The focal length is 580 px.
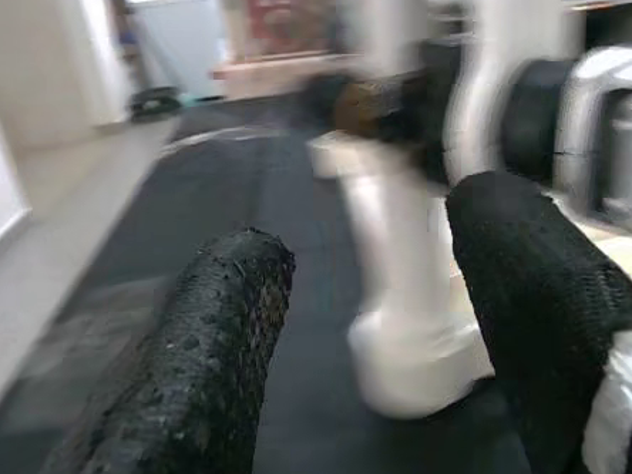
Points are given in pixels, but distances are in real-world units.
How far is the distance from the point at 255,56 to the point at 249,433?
1.146 m

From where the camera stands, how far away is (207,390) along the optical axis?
0.208ft

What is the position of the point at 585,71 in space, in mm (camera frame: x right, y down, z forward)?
(81, -49, 166)

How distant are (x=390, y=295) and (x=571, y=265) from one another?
0.205m

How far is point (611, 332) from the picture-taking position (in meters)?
0.062

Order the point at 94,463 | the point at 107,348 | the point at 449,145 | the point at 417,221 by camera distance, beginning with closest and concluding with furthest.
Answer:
1. the point at 94,463
2. the point at 449,145
3. the point at 417,221
4. the point at 107,348

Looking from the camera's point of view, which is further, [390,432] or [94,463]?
[390,432]

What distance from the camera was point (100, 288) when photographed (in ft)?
1.440

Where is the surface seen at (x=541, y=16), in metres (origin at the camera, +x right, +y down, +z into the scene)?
(0.073, -0.071, 0.180)

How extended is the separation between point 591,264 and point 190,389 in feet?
0.158

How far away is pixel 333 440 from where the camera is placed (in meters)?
0.273

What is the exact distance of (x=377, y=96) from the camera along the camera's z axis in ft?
0.699

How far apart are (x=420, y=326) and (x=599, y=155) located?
0.422ft

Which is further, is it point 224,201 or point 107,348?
point 224,201

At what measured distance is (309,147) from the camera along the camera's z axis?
63.8cm

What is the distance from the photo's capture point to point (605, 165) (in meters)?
0.166

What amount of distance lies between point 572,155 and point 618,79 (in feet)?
0.083

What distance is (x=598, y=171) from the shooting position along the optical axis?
6.59 inches

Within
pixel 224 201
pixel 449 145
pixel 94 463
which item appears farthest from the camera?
pixel 224 201

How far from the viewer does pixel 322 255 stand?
42.9 cm

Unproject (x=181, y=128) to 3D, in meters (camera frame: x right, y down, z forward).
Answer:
(-0.179, -0.146, 0.777)

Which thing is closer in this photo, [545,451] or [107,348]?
[545,451]

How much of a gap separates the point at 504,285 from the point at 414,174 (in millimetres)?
156
